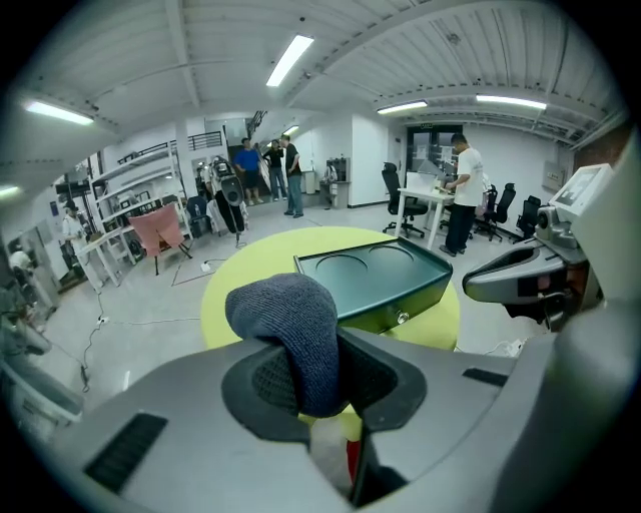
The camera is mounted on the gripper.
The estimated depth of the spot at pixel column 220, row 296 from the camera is 28.5 centimetres.
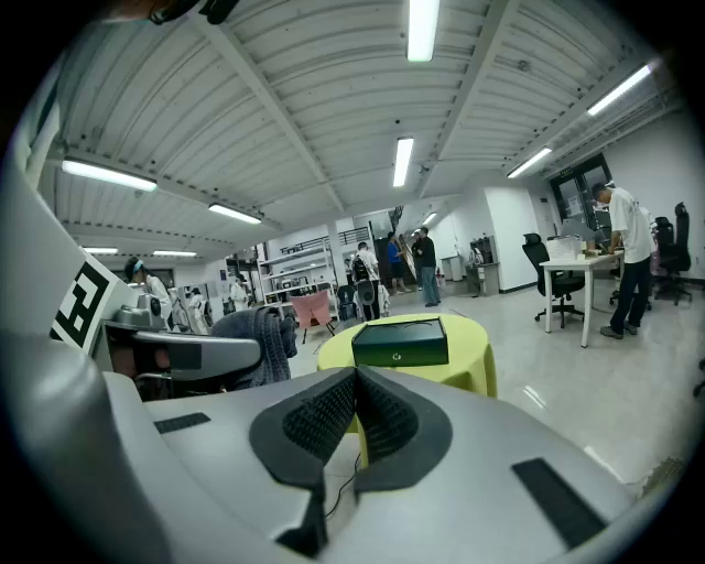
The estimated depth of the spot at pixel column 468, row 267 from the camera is 375.2 centimetres.
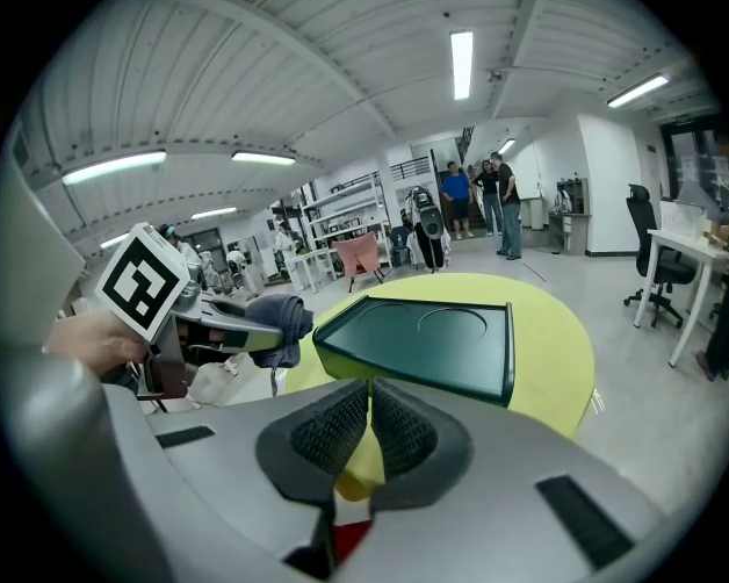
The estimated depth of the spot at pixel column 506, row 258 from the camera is 248.8 centimetres.
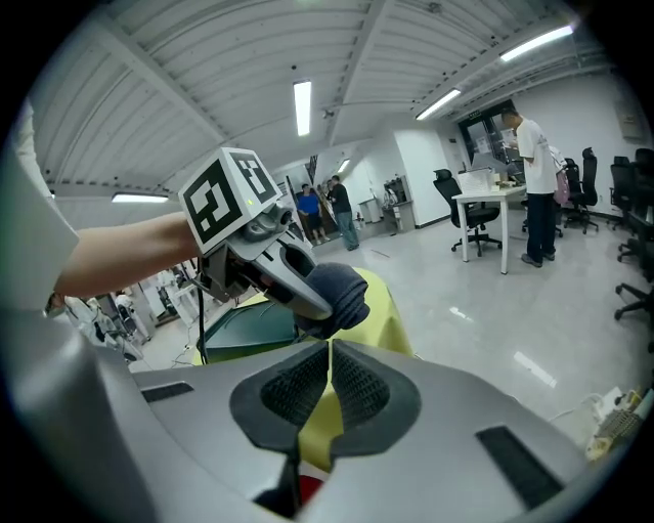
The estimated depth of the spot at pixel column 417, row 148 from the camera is 297.2 centimetres.
